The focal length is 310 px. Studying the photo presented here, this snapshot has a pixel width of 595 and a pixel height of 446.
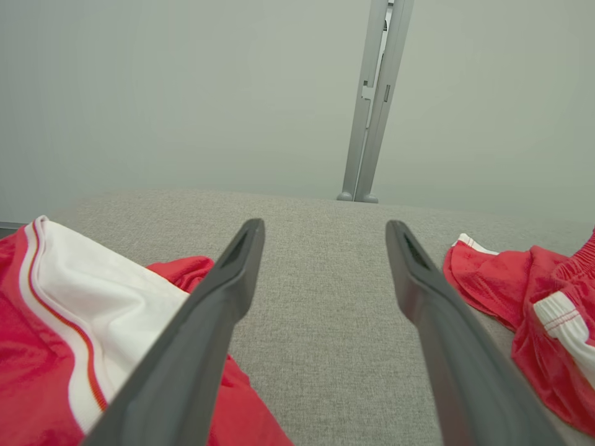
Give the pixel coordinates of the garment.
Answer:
[588,322]

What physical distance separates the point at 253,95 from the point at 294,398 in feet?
1.98

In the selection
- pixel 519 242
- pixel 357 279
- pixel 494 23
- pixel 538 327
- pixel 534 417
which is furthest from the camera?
pixel 494 23

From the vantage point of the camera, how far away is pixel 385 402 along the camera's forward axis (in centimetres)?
19.4

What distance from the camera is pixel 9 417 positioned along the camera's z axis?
14.0 cm

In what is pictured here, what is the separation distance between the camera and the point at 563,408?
185 mm

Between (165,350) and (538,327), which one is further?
(538,327)

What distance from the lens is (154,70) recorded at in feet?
2.06

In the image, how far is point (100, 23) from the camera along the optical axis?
58.2cm

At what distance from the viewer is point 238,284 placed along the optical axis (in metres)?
0.08

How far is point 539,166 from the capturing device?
27.42 inches

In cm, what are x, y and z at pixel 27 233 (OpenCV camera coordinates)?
(-16.8, 0.7, 19.3)

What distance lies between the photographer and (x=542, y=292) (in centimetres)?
22.8

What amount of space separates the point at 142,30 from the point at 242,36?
0.20 m

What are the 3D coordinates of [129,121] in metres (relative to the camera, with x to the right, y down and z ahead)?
(-0.373, -0.226, 0.683)

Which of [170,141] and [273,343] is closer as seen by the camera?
[273,343]

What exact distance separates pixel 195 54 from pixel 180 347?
0.68m

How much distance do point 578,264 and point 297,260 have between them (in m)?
0.24
